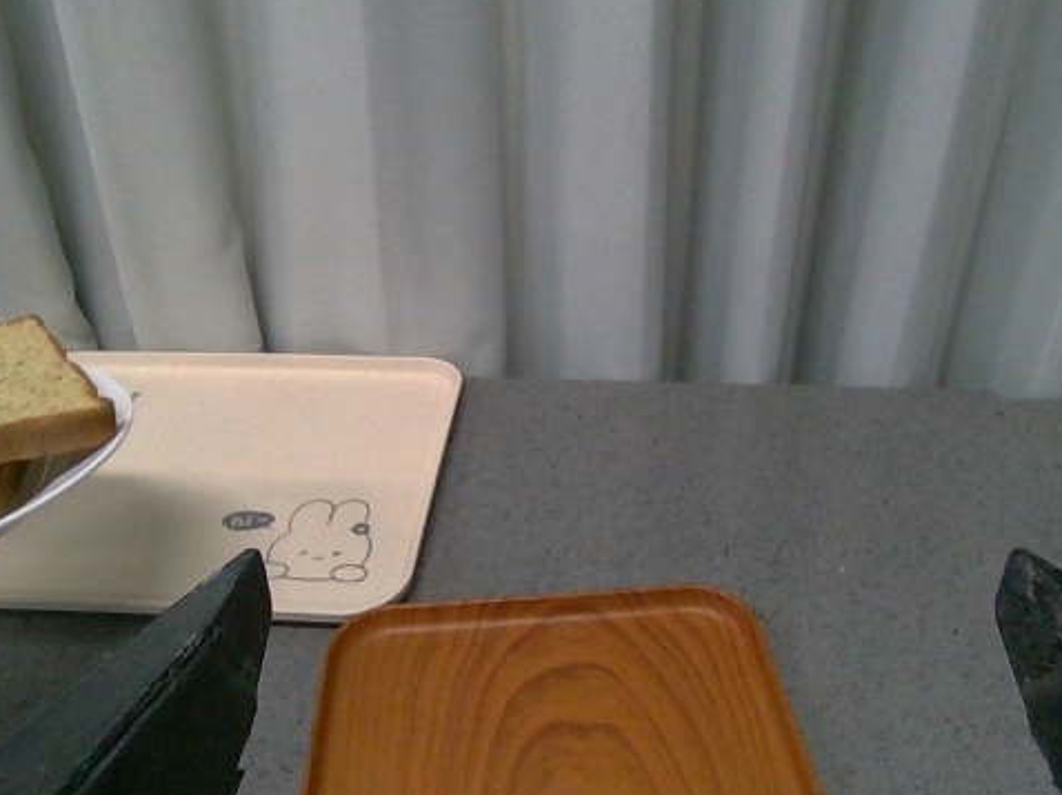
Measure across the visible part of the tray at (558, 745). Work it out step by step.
Real size ≈ 22.0 cm
Edge pixels: (314, 741), (800, 741)
Apparent size = 800 − 314 = 486 px
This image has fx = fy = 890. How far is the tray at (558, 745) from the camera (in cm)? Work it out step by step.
Distance from the camera = focal length × real size / apparent size = 890 × 22.0 / 486 = 40.3 cm
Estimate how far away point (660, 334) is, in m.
0.684
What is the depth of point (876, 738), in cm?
40.7
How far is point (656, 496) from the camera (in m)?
0.569
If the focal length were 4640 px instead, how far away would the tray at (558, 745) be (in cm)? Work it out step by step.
Distance from the camera = focal length × real size / apparent size = 4640 × 22.0 / 486 = 210.0 cm
